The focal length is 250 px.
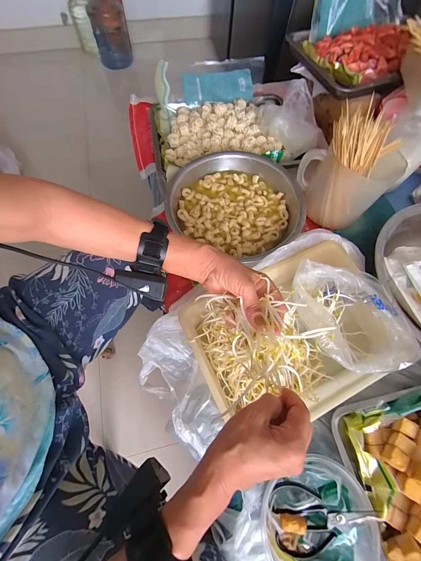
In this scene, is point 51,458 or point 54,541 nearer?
point 54,541

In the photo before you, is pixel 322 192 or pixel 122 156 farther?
pixel 122 156

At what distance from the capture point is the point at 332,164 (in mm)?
535

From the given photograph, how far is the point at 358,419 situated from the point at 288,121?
0.712 metres

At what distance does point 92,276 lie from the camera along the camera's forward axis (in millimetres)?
440

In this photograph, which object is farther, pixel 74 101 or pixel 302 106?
pixel 74 101

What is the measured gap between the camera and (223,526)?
1.324ft

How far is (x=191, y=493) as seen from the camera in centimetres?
22.7

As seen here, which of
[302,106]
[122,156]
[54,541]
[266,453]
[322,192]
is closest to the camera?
[266,453]

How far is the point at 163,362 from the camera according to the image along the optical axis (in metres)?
0.476

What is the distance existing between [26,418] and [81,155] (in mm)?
1936

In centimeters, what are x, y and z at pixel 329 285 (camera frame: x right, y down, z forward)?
(25.7, 1.0, 53.6)

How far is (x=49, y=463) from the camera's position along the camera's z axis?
0.352 metres

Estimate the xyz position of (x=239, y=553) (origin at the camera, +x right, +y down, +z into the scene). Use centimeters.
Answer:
(4.3, 40.4, 36.6)

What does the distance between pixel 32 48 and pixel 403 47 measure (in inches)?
86.96

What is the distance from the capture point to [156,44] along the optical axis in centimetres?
178.7

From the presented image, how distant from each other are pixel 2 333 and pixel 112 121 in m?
1.705

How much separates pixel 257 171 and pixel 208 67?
45.9 centimetres

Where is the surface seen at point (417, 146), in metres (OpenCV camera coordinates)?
(0.476, -0.308, 0.571)

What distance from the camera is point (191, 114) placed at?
77.8cm

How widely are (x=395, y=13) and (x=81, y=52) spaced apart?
1888mm

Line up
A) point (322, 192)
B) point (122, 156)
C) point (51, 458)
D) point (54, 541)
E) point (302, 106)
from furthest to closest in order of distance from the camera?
1. point (122, 156)
2. point (302, 106)
3. point (322, 192)
4. point (51, 458)
5. point (54, 541)

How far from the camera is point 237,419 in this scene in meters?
0.258
